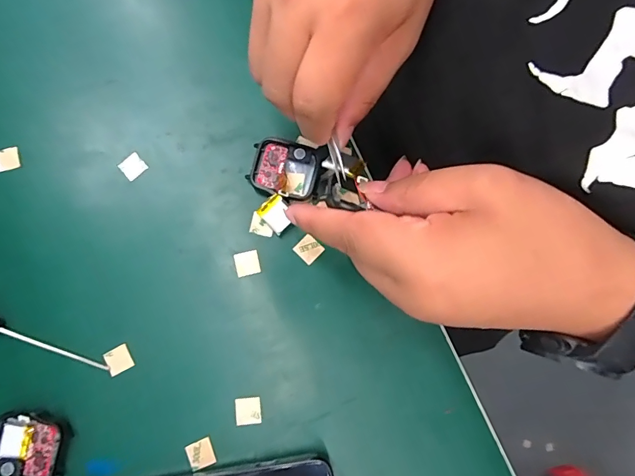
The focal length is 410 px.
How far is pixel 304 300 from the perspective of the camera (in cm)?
26.8

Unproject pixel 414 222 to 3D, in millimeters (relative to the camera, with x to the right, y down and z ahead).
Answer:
(42, -7, 187)

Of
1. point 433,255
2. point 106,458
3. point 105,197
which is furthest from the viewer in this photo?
point 105,197

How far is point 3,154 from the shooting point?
26.8 centimetres

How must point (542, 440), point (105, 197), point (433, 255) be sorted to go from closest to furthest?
point (433, 255) → point (105, 197) → point (542, 440)

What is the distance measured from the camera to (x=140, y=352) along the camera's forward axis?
254mm

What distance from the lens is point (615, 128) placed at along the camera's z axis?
18.4cm

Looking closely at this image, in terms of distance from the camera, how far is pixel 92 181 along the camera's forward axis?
10.64 inches

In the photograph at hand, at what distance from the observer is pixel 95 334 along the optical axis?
253 mm

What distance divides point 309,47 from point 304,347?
0.173 metres

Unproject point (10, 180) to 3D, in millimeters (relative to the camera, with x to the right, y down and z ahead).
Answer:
(-211, -39, 267)

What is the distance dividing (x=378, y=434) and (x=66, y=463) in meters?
0.192

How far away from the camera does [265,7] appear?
19.2 cm

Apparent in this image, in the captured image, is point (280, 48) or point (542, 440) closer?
point (280, 48)

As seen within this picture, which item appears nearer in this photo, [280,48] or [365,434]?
[280,48]

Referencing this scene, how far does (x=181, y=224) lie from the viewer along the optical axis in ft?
0.885

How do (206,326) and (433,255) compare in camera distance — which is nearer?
(433,255)

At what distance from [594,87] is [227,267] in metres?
0.213

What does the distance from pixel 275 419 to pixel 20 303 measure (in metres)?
0.180

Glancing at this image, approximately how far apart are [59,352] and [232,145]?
0.176 metres

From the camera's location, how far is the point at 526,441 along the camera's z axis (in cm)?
94.9

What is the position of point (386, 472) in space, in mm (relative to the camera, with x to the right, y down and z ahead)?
(42, 144, 256)
